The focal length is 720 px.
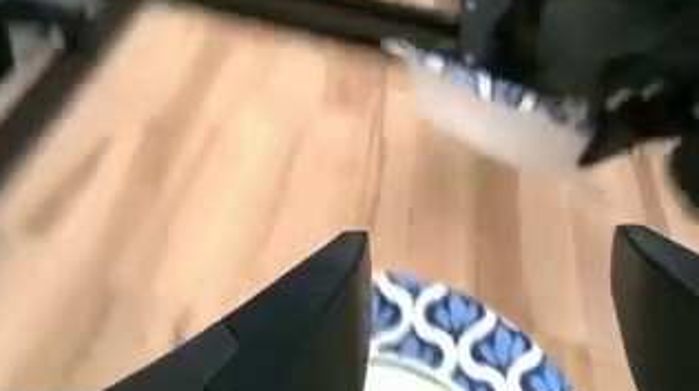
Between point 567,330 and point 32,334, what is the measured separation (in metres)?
0.328

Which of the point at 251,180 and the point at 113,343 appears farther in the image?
the point at 251,180

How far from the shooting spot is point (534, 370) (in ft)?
1.084

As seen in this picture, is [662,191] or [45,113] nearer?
[45,113]

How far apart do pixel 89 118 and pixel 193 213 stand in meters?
0.122

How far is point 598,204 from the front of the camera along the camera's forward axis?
0.582 meters

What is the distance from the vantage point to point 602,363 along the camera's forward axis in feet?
1.529

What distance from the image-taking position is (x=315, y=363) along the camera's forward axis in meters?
0.075

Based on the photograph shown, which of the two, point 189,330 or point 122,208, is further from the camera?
point 122,208

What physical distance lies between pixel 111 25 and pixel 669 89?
1.521ft

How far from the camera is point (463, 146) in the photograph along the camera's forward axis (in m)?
0.606

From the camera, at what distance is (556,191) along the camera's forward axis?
1.921ft

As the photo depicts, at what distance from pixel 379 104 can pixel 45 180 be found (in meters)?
0.271

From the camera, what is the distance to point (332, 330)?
3.21 inches

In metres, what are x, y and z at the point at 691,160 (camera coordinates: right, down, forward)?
(0.173, -0.018, 0.346)

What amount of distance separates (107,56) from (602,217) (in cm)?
42.9

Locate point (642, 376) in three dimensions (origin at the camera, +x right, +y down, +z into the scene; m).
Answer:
(0.039, 0.024, 0.094)

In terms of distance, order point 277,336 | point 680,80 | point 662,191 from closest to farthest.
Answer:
point 277,336
point 680,80
point 662,191

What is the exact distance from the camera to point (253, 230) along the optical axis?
500 millimetres

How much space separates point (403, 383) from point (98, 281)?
204 mm

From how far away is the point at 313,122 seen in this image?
1.948ft

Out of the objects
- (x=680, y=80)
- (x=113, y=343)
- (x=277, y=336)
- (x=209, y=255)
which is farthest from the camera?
(x=209, y=255)

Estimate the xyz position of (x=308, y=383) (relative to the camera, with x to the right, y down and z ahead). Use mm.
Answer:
(-4, 18, 73)
